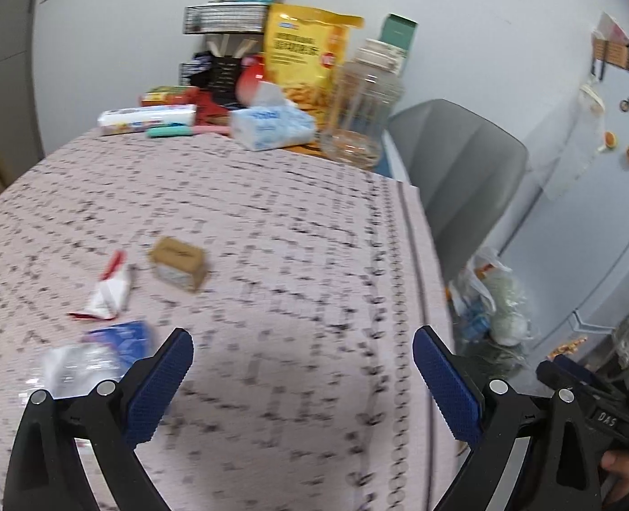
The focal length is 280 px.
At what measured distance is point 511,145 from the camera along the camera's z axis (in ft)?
1.73

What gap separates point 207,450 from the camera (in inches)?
5.37

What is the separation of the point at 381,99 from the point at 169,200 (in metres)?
0.36

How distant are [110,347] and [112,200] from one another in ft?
0.71

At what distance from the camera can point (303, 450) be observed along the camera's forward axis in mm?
153

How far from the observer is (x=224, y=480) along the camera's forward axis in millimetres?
125

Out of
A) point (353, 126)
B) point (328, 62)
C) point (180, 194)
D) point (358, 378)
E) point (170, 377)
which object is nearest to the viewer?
point (170, 377)

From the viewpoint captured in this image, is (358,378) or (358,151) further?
(358,151)

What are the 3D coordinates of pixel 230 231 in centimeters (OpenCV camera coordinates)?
(-8.9, -2.5, 28.4)

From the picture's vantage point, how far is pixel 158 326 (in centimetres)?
18.9

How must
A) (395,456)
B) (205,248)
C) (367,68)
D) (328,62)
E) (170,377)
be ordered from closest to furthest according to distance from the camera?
(170,377) → (395,456) → (205,248) → (367,68) → (328,62)

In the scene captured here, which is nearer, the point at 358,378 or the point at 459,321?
the point at 358,378

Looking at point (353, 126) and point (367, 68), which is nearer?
point (367, 68)

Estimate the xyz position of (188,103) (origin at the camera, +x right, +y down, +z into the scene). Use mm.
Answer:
(-246, -303, 451)

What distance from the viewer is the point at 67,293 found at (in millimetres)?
177

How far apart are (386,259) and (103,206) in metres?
0.35

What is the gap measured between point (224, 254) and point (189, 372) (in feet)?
0.41

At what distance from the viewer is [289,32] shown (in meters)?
0.46

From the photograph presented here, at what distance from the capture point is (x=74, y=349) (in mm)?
140

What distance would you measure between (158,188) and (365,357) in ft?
1.02

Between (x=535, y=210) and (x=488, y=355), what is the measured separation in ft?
2.02

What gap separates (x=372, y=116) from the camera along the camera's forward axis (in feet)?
1.38

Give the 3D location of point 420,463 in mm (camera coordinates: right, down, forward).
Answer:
(82, 157, 155)
